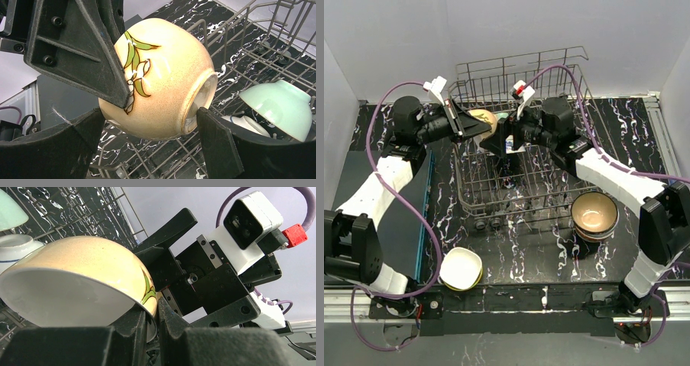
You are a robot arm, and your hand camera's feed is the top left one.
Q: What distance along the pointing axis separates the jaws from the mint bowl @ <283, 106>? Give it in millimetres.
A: The mint bowl @ <283, 106> is 52 millimetres ahead.
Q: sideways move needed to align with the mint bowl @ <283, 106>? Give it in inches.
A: Close to 7.8 inches to the right.
